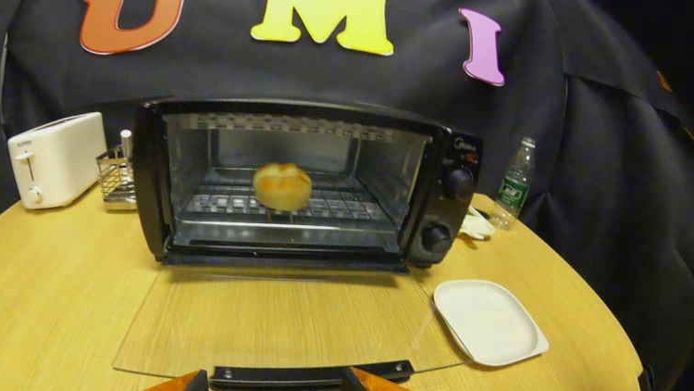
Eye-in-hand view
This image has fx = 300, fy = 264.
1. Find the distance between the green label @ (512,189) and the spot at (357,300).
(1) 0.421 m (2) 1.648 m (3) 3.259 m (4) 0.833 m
1
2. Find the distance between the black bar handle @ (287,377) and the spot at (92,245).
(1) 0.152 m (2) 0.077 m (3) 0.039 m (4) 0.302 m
4
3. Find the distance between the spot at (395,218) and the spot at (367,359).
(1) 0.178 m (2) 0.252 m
1
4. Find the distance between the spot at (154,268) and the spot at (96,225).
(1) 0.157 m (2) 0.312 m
1
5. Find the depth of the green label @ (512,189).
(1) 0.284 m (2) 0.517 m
2
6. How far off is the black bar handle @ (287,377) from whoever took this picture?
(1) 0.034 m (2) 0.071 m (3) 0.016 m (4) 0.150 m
4
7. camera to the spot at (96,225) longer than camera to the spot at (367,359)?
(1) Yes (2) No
1
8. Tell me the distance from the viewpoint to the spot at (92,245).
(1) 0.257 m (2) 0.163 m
1
